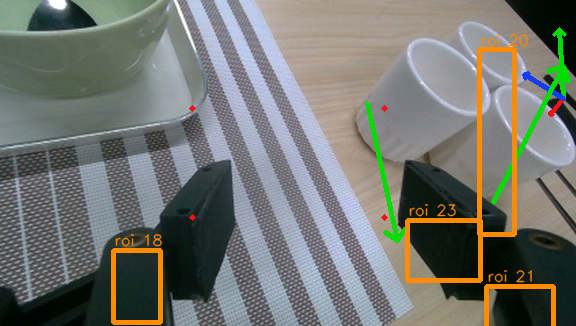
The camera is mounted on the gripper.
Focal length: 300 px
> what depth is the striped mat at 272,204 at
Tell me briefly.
About 178 millimetres.
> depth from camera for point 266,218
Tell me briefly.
I'd estimate 173 millimetres.
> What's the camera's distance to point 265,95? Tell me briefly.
Its depth is about 215 millimetres.
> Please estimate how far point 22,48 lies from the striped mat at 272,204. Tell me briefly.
Best guess: 130 millimetres.
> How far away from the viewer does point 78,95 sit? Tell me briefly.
150 millimetres.
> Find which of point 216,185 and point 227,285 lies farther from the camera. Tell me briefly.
The farther one is point 227,285.
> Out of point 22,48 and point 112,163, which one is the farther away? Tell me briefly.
Point 112,163, I'd say.
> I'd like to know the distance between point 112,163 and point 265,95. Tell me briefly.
About 109 millimetres.
